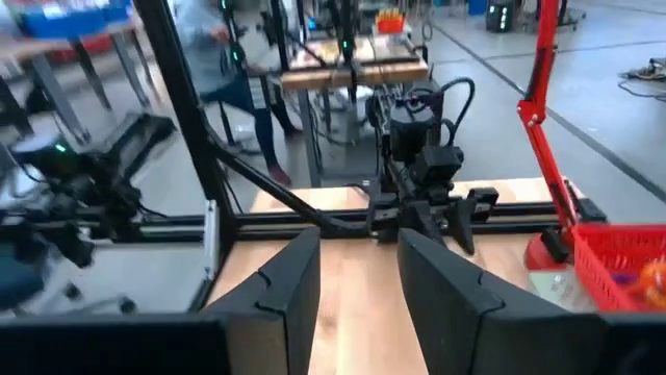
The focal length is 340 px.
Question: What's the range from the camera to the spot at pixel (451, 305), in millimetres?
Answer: 70 millimetres

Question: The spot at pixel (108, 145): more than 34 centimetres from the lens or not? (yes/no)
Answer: yes

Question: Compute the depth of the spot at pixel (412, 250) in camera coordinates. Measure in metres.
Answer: 0.090 metres

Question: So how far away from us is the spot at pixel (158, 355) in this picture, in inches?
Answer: 1.3 inches

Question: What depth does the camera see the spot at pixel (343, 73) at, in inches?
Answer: 70.3 inches

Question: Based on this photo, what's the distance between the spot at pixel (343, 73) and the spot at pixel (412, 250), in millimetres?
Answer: 1805 millimetres

